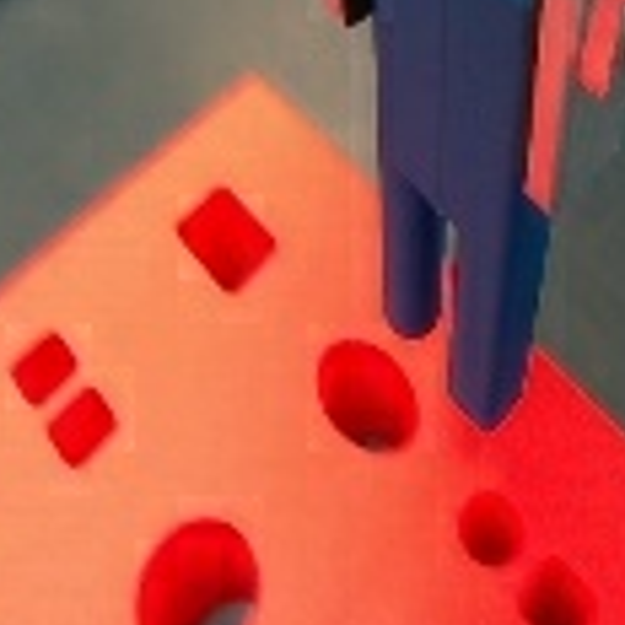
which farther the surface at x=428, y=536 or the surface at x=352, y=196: the surface at x=352, y=196
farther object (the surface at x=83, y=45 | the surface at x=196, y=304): the surface at x=83, y=45
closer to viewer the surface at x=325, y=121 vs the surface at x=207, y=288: the surface at x=207, y=288
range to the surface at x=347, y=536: 25.8 cm
